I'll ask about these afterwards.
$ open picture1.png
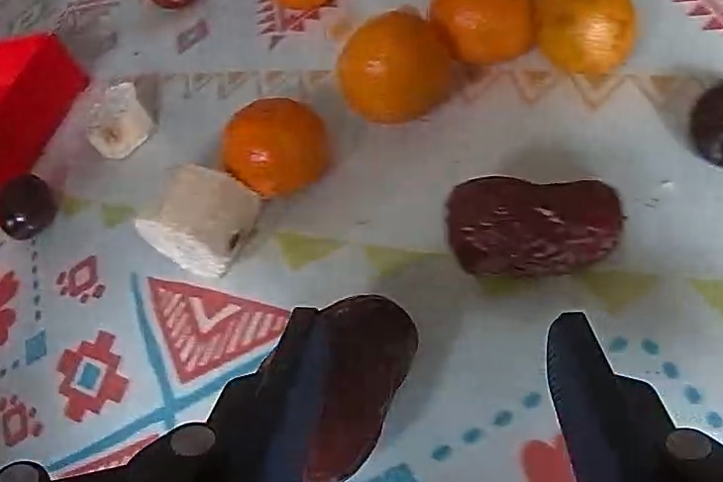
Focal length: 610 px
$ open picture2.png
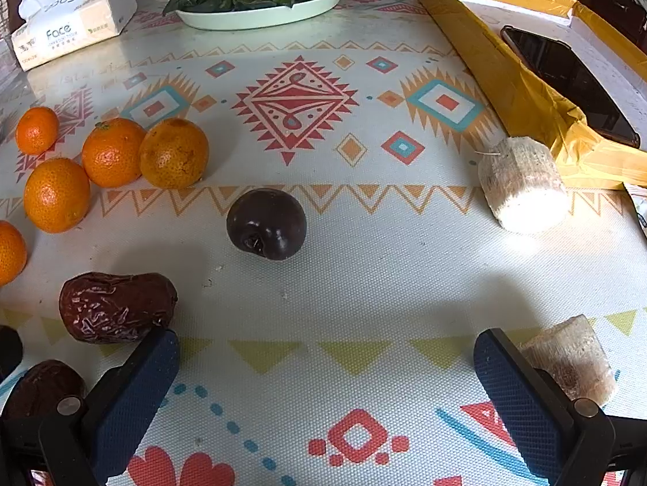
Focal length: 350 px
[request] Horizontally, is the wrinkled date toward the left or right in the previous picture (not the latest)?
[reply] right
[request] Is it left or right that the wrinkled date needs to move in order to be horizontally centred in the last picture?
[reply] right
